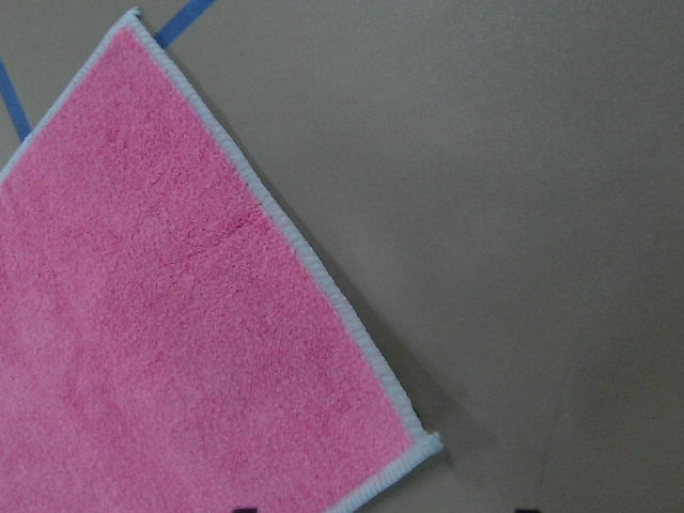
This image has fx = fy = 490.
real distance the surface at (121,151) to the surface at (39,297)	9.2 centimeters
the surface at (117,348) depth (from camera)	23.8 centimeters
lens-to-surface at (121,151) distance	24.3 centimeters
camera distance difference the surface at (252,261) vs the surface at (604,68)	4.5 centimeters
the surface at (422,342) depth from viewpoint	18.6 centimeters
